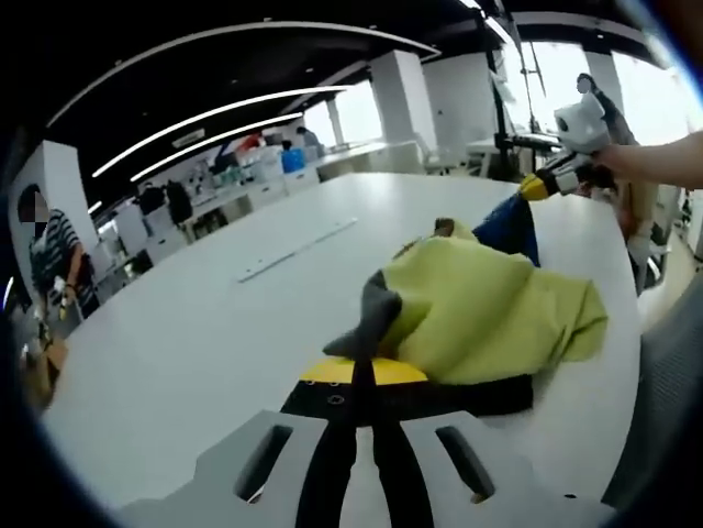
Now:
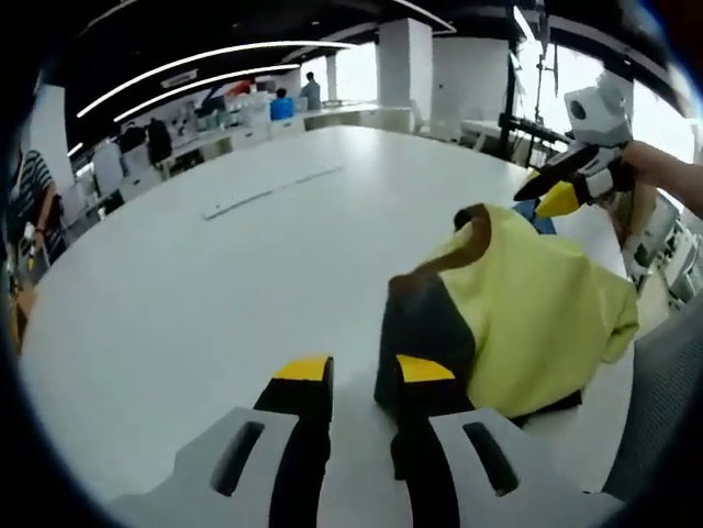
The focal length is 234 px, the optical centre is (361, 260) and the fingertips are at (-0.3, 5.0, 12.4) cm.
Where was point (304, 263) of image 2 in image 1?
[331, 316]
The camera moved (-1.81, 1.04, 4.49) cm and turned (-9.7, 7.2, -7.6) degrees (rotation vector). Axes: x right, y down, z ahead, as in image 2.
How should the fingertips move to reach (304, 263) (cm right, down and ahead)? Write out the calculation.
Match in image 1: (331, 316)
Lens distortion: small
Without the rotation = (331, 316) rotated by (9.7, -7.2, 7.6) degrees = (297, 270)
Shift in x = 297 - 304 = -7 px, too small to triangulate
Depth ≈ 22.5 cm
Right of the camera = (x - centre x) × depth / focal length = (304 - 361) × 22.5 / 234 = -5.5 cm
Down from the camera = (y - centre y) × depth / focal length = (263 - 260) × 22.5 / 234 = 0.3 cm
Offset = (right, down, depth) - fingertips = (-5.5, 0.3, 22.5) - (-0.3, 5.0, 12.4) = (-5.2, -4.7, 10.1) cm
Between the fingers? no
